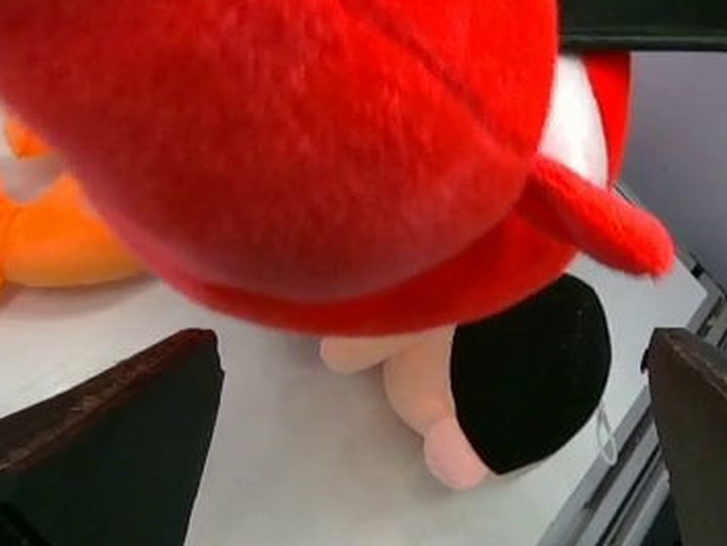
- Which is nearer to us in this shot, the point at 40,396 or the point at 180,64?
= point at 180,64
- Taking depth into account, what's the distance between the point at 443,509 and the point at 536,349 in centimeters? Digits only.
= 10.1
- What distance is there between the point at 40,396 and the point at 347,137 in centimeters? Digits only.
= 31.6
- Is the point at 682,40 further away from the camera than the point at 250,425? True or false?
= False
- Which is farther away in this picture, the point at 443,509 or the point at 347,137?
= point at 443,509
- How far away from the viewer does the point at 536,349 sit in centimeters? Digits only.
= 35.7
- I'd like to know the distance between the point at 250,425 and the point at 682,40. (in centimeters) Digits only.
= 27.0
